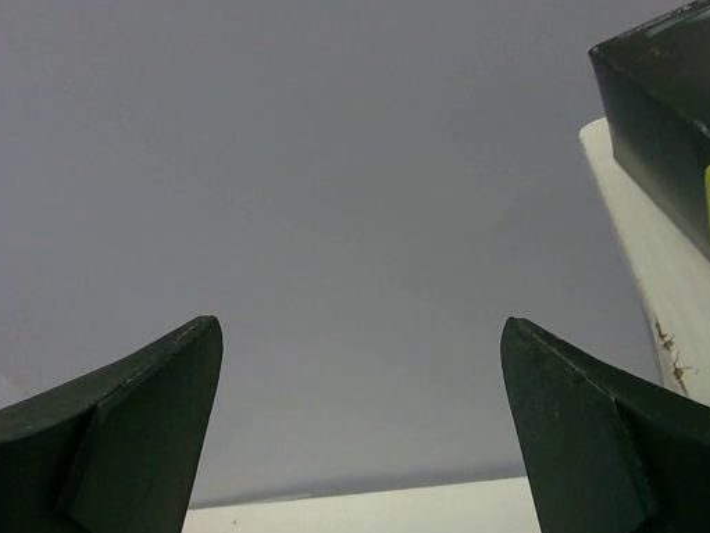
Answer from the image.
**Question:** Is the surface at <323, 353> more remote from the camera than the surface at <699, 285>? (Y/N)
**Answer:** Y

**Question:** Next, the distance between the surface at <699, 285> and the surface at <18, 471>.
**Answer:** Approximately 18.6 centimetres

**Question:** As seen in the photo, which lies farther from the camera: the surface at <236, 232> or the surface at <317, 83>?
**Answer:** The surface at <236, 232>

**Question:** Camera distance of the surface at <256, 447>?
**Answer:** Approximately 58.2 centimetres

